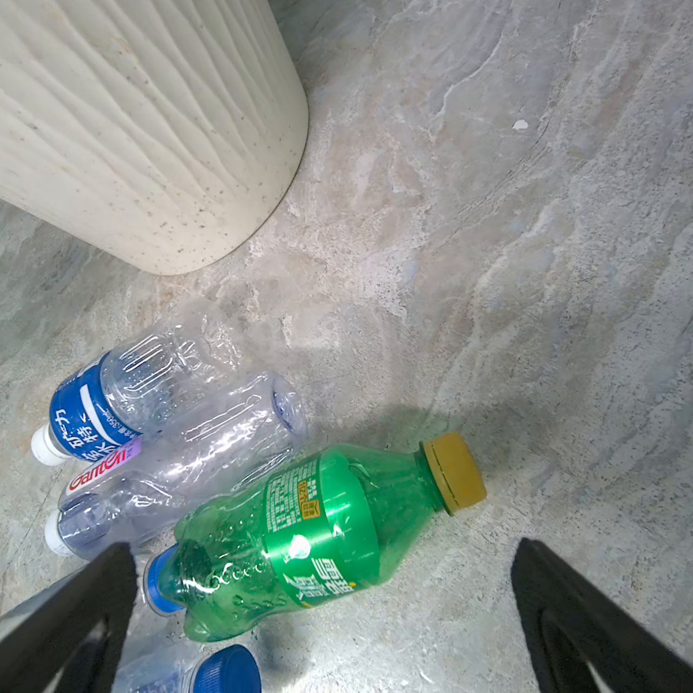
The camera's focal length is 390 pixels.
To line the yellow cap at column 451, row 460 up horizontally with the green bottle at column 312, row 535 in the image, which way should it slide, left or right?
left
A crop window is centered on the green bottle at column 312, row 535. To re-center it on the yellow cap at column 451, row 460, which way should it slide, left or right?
right
